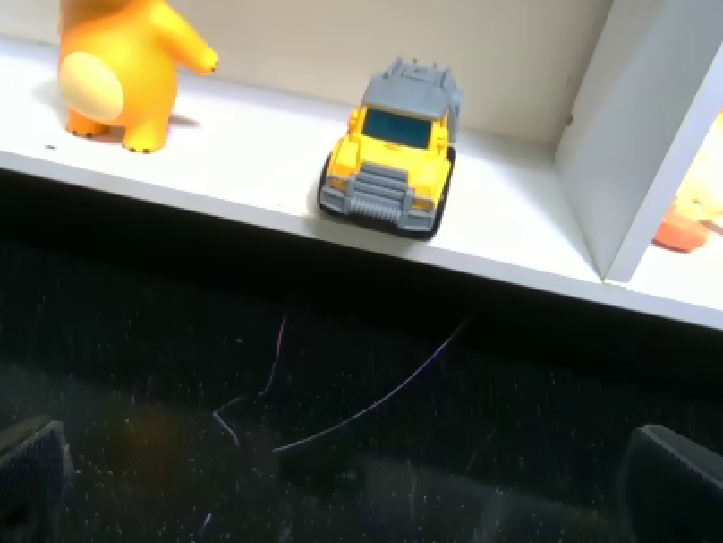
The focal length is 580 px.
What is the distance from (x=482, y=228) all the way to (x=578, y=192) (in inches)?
3.15

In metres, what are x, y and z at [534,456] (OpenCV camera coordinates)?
(0.094, 0.102, 0.326)

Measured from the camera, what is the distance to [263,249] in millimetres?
446

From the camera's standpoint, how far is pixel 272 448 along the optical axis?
11.52 inches

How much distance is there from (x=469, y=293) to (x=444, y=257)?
0.517 feet

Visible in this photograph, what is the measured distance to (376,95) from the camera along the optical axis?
0.276m

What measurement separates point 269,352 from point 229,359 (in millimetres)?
26

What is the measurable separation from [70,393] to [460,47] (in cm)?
34.6

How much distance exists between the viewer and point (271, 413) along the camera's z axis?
0.313 metres

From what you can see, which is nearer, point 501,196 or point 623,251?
point 623,251

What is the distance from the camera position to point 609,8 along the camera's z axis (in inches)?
15.80

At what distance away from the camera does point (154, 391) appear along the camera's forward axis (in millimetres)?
308

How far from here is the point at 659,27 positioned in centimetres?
30.2

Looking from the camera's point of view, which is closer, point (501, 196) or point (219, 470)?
point (219, 470)

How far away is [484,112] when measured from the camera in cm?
45.1

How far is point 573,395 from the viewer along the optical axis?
0.379 metres

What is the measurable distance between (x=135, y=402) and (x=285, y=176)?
14.9cm

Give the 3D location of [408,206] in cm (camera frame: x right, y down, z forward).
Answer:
(2.1, -2.9, 26.3)

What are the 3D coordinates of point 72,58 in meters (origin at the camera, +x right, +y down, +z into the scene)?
(-0.154, -0.114, 0.298)

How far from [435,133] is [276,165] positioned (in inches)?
4.13

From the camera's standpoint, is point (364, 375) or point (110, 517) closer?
point (110, 517)
